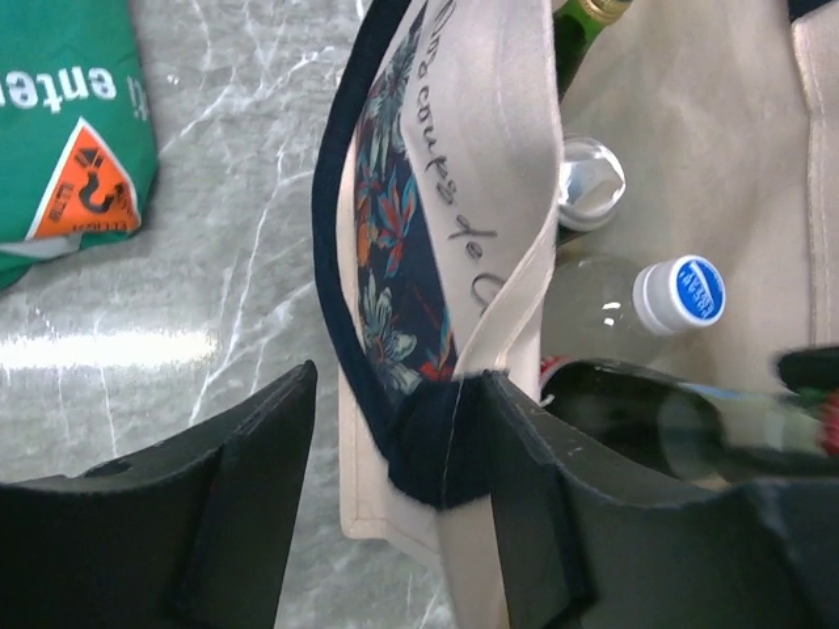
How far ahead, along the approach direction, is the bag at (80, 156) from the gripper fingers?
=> 0.159 m along the approach axis.
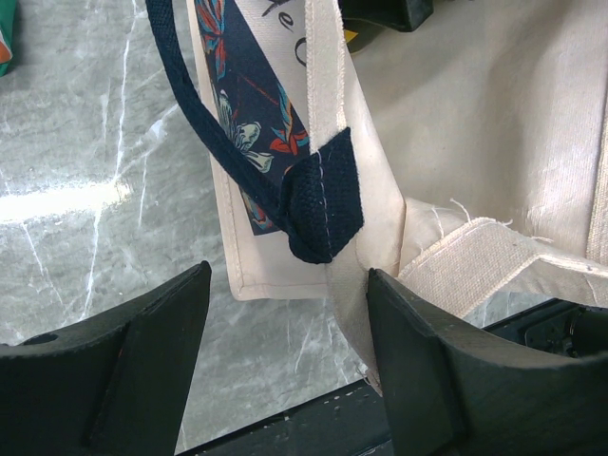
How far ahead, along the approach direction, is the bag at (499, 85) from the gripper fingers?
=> 0.125 m along the approach axis.
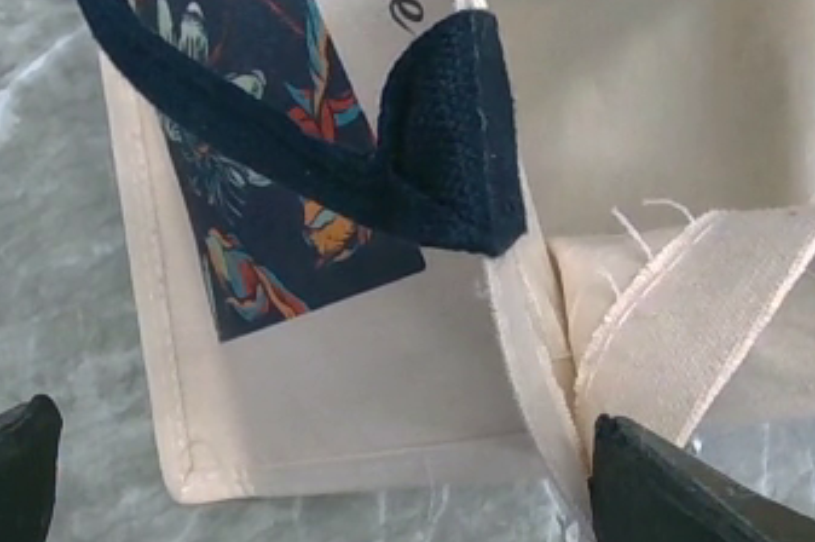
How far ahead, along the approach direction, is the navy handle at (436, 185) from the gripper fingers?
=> 0.025 m along the approach axis.
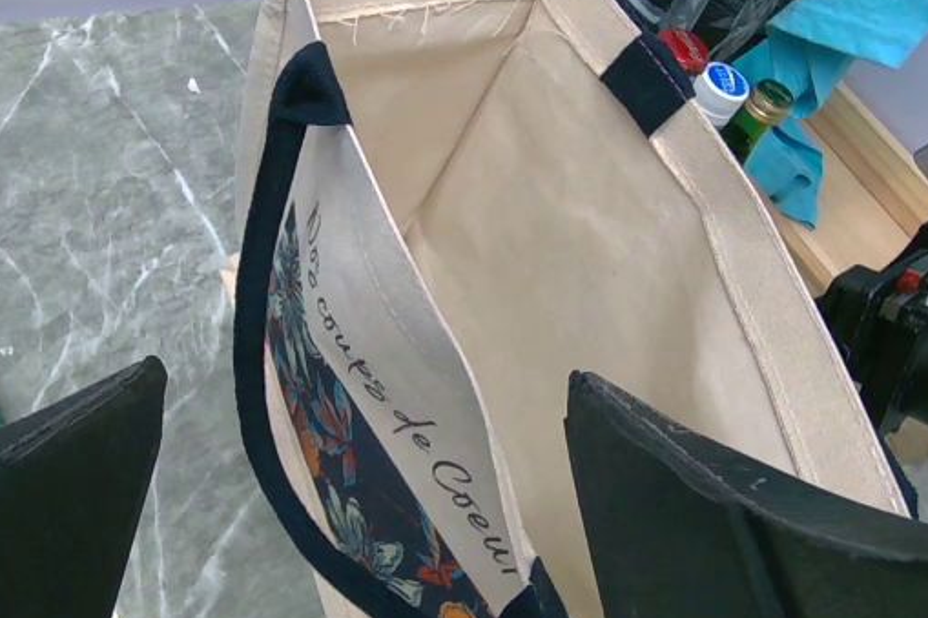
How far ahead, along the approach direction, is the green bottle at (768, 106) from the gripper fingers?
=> 0.298 m along the approach axis.
